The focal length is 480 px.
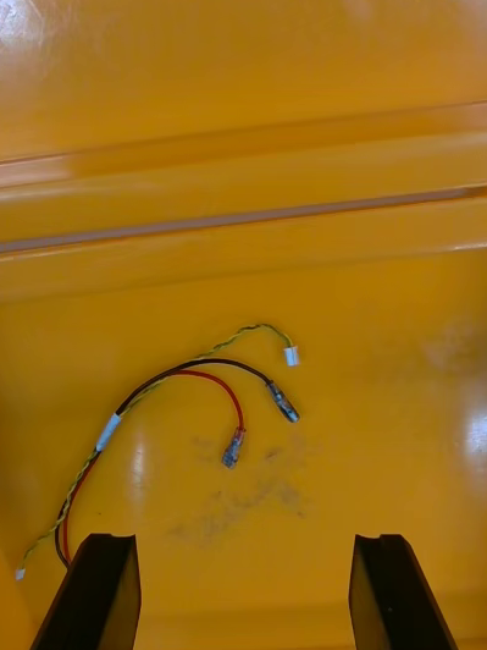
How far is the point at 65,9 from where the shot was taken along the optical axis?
165 mm

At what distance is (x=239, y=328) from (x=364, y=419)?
7.7 centimetres

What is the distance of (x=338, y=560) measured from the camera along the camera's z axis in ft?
0.887

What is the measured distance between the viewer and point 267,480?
0.248 meters

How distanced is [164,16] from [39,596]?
312 millimetres

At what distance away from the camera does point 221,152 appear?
15.1 centimetres

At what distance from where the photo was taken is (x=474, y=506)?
25.4 centimetres

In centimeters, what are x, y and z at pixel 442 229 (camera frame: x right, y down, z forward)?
(5.4, -2.6, 13.0)

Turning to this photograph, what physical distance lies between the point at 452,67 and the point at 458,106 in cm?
1.4

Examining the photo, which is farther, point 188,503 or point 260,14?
point 188,503

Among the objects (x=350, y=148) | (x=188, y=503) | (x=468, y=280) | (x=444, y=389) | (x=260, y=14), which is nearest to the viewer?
(x=350, y=148)

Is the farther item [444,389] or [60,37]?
[444,389]

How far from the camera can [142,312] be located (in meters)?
0.212

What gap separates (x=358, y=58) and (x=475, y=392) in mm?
155

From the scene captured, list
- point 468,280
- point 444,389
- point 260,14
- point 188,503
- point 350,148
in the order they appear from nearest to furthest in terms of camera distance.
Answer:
point 350,148 < point 260,14 < point 468,280 < point 444,389 < point 188,503

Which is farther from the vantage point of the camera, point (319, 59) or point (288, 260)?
point (319, 59)

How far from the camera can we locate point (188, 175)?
0.417 ft

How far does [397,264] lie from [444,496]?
0.432ft

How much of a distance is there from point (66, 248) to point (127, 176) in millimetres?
27

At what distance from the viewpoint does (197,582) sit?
0.280m

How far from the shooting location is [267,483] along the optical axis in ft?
0.817

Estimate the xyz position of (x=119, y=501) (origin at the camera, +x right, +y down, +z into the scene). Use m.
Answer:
(-0.066, 0.093, 0.257)

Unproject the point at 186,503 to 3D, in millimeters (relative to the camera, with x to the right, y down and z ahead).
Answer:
(-30, 94, 256)
